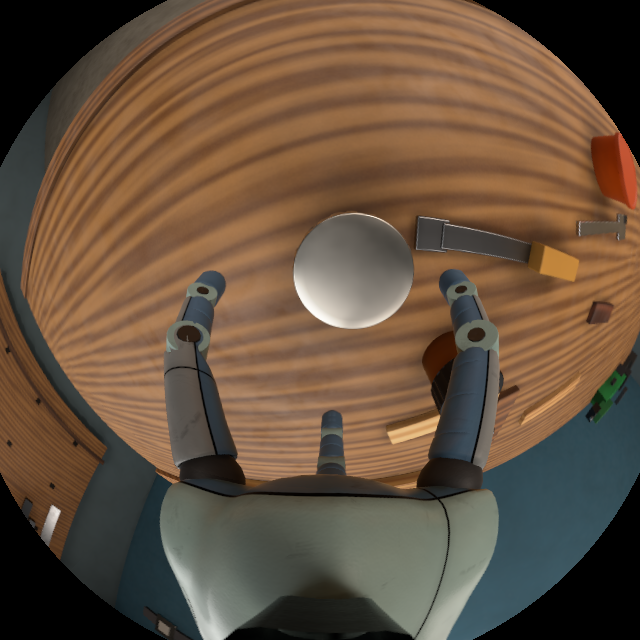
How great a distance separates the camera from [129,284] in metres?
0.178

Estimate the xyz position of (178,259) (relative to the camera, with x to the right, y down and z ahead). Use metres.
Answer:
(-0.133, -0.057, 0.165)

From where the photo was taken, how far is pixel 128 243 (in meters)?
0.154

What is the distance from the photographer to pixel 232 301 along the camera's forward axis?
184mm

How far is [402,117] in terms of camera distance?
10.0 centimetres

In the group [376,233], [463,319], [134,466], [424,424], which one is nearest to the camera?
[463,319]

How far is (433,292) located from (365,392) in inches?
5.29

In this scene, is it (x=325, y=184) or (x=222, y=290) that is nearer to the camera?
(x=222, y=290)

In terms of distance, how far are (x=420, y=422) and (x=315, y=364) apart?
17.2 cm

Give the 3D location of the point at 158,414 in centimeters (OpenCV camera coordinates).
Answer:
(-32.7, 19.1, 31.5)

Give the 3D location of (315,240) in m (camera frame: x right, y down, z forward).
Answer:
(-0.002, -0.038, 0.098)

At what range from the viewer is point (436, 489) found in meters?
0.031

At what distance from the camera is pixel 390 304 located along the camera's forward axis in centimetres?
11.2

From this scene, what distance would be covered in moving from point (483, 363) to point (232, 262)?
0.181m

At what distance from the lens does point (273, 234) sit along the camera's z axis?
154mm

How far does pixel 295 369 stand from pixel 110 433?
271.7 centimetres

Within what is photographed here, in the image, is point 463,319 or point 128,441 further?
point 128,441

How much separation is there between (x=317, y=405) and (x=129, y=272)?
0.279m

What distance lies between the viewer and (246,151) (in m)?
0.120

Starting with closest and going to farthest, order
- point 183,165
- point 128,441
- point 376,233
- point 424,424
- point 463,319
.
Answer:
point 463,319
point 376,233
point 183,165
point 424,424
point 128,441

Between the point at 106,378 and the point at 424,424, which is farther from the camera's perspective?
the point at 106,378

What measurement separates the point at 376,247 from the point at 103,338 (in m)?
0.421

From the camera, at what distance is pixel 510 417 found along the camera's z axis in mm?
280
